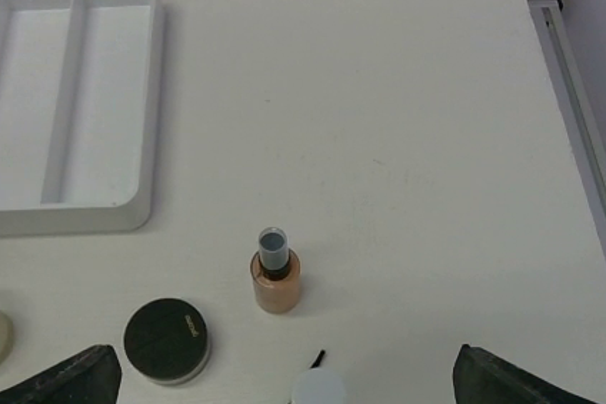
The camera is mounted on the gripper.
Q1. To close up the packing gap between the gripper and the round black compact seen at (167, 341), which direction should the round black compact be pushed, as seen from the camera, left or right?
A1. Right

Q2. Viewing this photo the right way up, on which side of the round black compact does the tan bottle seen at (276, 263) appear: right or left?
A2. Right

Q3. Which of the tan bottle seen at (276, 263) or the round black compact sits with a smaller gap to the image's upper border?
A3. The tan bottle

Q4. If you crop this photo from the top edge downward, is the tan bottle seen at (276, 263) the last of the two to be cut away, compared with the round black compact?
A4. No

